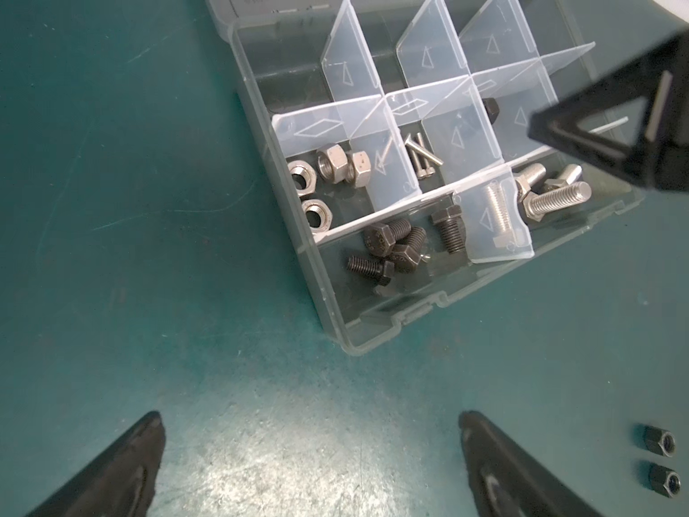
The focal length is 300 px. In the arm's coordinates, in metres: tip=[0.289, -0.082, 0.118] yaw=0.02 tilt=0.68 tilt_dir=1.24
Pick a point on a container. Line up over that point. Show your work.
Container: at (359, 74)
Spot straight below the gripper: (263, 374)
Offset right in the picture: about 0.054 m
Offset up in the picture: about 0.180 m
Picture right, in the arm's axes = (cos(yaw), sin(yaw)) = (cos(0.02), sin(0.02)) = (1.000, 0.020)
Picture up, in the arm's axes = (-sin(yaw), cos(yaw)) = (-0.020, 1.000)
Move = offset right * picture right + offset up * picture up = 0.054 * (1.000, 0.020) + 0.180 * (-0.020, 1.000) = (0.050, 0.181) m
Goal = tip + move = (0.289, -0.082) + (0.050, 0.181) = (0.339, 0.099) m
Distance to move = sqrt(0.050^2 + 0.181^2) = 0.188 m
Lined up to begin with (within 0.02 m)? 0.188 >= 0.02, so no
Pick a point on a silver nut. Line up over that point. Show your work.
Silver nut: at (332, 160)
Spot straight below the gripper: (263, 374)
Offset right in the picture: about 0.041 m
Offset up in the picture: about 0.132 m
Picture right, in the arm's axes = (cos(yaw), sin(yaw)) = (cos(0.02), sin(0.02)) = (1.000, 0.020)
Picture up, in the arm's axes = (-sin(yaw), cos(yaw)) = (-0.020, 1.000)
Move = offset right * picture right + offset up * picture up = 0.041 * (1.000, 0.020) + 0.132 * (-0.020, 1.000) = (0.038, 0.133) m
Goal = tip + move = (0.289, -0.082) + (0.038, 0.133) = (0.327, 0.051) m
Distance to move = sqrt(0.038^2 + 0.133^2) = 0.138 m
Lined up to begin with (within 0.02 m)? 0.138 >= 0.02, so no
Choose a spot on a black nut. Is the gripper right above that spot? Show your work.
Black nut: at (659, 440)
Spot straight below the gripper: (263, 374)
Offset right in the picture: about 0.355 m
Offset up in the picture: about -0.071 m
Picture right, in the arm's axes = (cos(yaw), sin(yaw)) = (cos(0.02), sin(0.02)) = (1.000, 0.020)
Picture up, in the arm's axes = (-sin(yaw), cos(yaw)) = (-0.020, 1.000)
Move = offset right * picture right + offset up * picture up = 0.355 * (1.000, 0.020) + (-0.071) * (-0.020, 1.000) = (0.356, -0.064) m
Goal = tip + move = (0.289, -0.082) + (0.356, -0.064) = (0.645, -0.146) m
Distance to move = sqrt(0.356^2 + (-0.064)^2) = 0.362 m
Lined up (within 0.02 m)? 0.362 >= 0.02, so no
